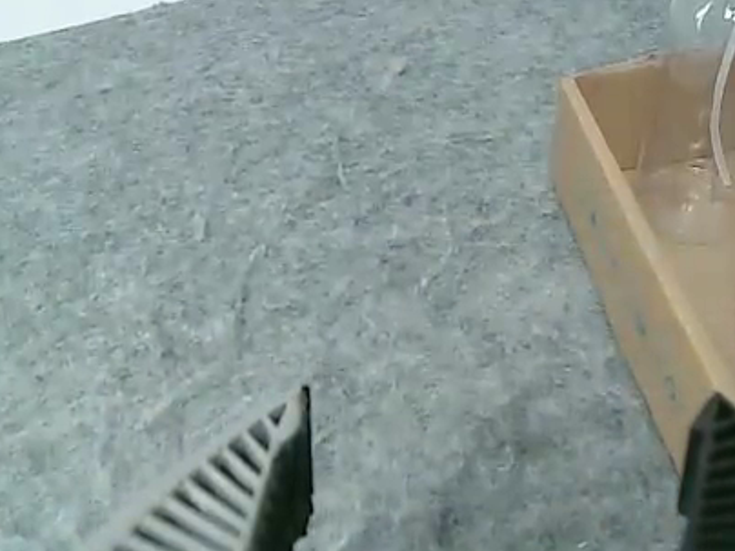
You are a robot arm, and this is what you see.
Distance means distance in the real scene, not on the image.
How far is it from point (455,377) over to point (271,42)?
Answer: 23.7 cm
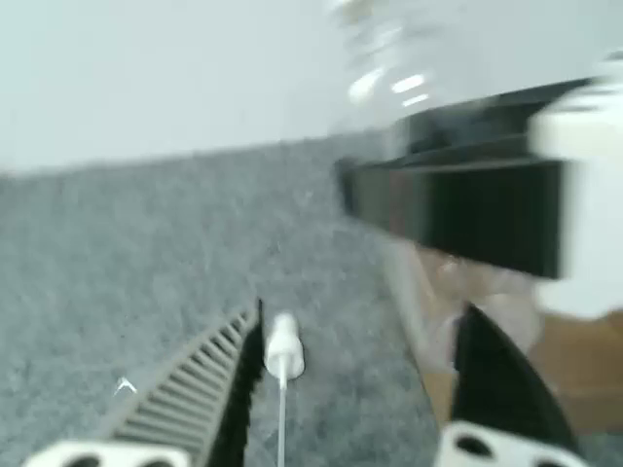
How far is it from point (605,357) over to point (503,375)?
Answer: 25.6 cm
